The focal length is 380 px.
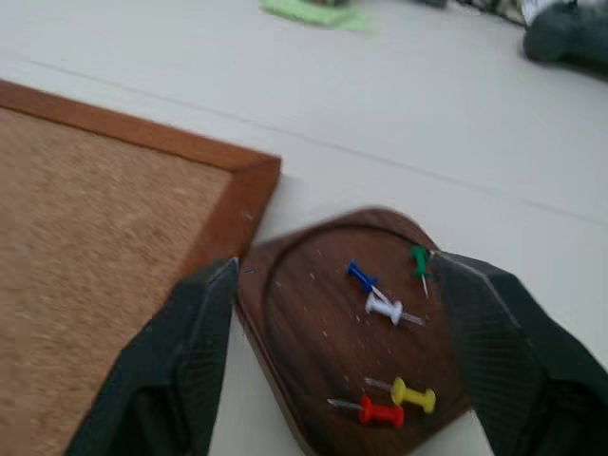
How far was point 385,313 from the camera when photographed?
0.15m

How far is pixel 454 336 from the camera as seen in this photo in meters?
0.09

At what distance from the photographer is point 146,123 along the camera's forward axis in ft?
0.64

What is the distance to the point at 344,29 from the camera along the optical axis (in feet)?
1.13

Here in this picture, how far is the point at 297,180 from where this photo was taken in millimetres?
203

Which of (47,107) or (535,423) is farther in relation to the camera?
(47,107)

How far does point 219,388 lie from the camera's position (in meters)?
0.08

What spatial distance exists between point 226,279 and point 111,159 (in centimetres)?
12.3

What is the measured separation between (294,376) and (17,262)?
110 millimetres

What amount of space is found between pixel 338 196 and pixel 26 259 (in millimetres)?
141

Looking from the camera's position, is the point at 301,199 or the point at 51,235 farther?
the point at 301,199

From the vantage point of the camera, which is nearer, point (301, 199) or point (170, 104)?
point (301, 199)

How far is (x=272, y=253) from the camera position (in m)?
0.16

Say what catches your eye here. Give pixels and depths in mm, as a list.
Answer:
- pushpins (384, 306): 150 mm
- tray (324, 352): 134 mm

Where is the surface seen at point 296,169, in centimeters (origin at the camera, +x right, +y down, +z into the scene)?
(-0.2, -3.4, 20.8)

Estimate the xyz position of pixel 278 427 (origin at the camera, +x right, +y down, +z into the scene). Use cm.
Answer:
(-0.7, 6.5, 12.1)

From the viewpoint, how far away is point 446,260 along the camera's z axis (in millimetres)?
95

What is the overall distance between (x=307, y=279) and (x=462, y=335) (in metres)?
0.08
